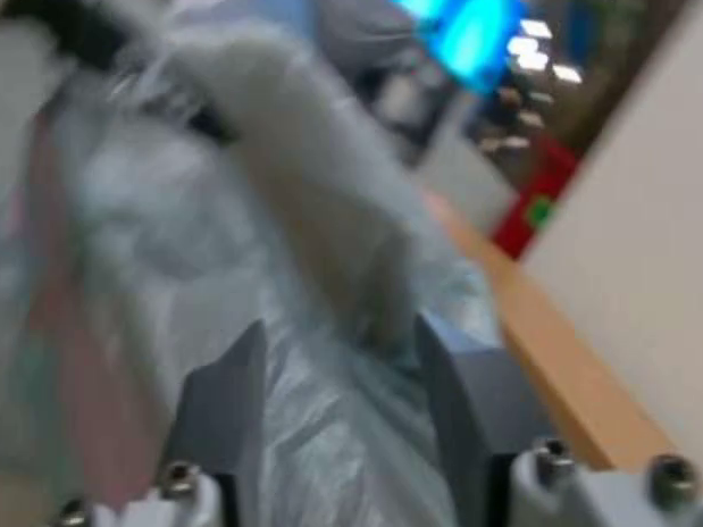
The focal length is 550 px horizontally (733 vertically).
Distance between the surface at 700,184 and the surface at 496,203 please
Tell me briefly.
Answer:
46.9 cm
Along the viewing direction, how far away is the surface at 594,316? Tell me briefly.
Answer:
I'd estimate 69.7 cm.
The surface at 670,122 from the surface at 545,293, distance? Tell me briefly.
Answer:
About 20.6 cm apart.
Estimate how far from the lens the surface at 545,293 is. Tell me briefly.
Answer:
It's 74.4 cm away.
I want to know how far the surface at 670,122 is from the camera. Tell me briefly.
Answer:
69.7 cm, roughly.
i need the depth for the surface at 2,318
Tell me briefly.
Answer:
Estimated at 67.9 cm.
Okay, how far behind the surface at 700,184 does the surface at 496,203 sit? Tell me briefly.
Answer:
I'd say 45.5 cm.
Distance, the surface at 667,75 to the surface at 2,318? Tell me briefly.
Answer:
Just about 86.9 cm.
